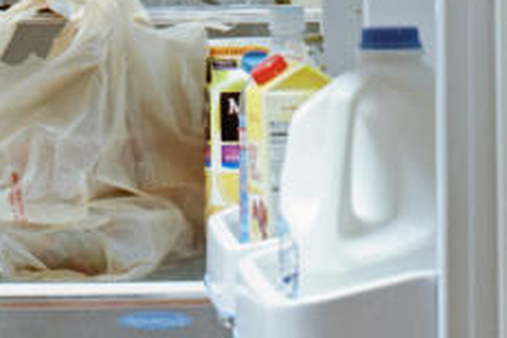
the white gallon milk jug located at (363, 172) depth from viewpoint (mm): 1938
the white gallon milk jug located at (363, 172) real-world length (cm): 21.1
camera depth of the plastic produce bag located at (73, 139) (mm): 2791
